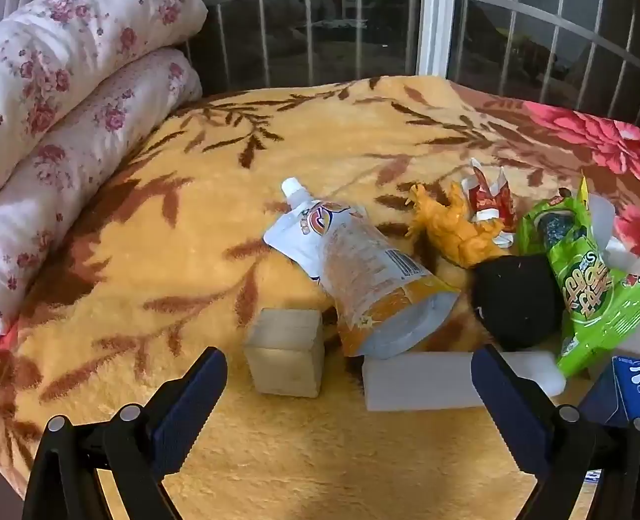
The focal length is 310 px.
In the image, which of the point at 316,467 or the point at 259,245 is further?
the point at 259,245

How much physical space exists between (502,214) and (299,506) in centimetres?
24.3

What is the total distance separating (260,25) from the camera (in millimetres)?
530

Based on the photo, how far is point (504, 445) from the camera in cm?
11.3

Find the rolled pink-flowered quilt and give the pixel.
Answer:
(50, 108)

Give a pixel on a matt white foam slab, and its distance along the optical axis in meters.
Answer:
[428,386], 0.135 meters

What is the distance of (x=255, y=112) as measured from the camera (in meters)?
0.412

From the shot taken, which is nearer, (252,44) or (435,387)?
(435,387)

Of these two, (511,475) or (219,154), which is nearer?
(511,475)

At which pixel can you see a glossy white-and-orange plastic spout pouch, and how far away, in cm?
(369,282), 14.5 cm

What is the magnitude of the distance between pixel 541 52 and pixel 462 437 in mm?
739

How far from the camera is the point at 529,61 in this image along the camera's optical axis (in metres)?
0.445

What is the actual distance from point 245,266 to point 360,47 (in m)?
0.573

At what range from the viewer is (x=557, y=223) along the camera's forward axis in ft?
0.502

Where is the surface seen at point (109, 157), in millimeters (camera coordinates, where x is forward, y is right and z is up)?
(307, -271, 130)

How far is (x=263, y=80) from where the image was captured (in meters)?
0.635

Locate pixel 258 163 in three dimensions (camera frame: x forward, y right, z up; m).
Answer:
(0.309, -0.066, 0.102)

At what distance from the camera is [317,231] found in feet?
0.663

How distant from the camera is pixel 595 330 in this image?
0.110 metres

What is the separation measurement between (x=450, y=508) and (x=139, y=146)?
19.74 inches
